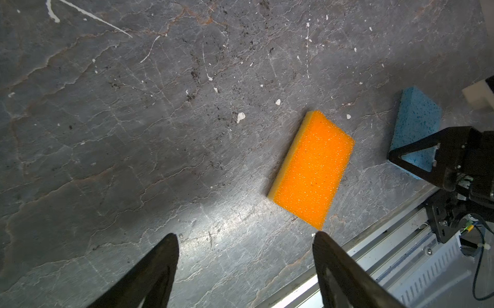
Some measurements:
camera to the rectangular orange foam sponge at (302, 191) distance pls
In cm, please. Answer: 19.3
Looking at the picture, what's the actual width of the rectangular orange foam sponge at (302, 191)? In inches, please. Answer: 2.8
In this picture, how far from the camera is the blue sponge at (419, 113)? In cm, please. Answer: 26.8
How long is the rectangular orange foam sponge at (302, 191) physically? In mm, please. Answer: 111
